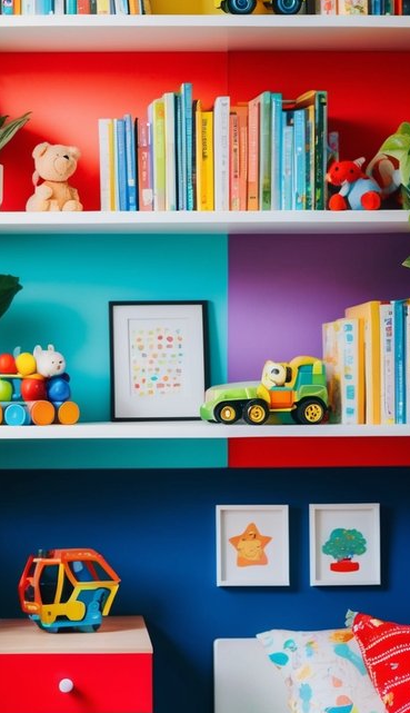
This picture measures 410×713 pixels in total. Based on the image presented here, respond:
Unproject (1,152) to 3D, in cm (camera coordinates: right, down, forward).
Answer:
(-51, -51, 296)

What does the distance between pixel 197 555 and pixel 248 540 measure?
132mm

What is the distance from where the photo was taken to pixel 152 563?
300 centimetres

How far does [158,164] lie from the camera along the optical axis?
110 inches

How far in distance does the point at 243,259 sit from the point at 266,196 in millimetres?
257

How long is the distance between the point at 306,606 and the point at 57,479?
691 mm

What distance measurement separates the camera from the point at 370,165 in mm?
2900

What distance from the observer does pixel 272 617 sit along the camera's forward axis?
3.03 metres

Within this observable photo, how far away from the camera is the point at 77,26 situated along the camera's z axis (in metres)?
2.73

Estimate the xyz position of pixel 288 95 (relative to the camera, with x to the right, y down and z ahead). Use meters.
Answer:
(0.21, -0.65, 3.02)

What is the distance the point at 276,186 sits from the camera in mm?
2795

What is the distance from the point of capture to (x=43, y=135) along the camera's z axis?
2.97m

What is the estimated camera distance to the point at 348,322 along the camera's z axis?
2823mm

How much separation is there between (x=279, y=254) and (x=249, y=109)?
0.41 metres

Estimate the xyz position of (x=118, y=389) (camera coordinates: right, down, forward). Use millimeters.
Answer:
(-213, 81, 2967)

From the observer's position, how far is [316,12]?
2.91 meters

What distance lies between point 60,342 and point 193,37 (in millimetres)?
806

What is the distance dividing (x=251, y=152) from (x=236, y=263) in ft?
1.09
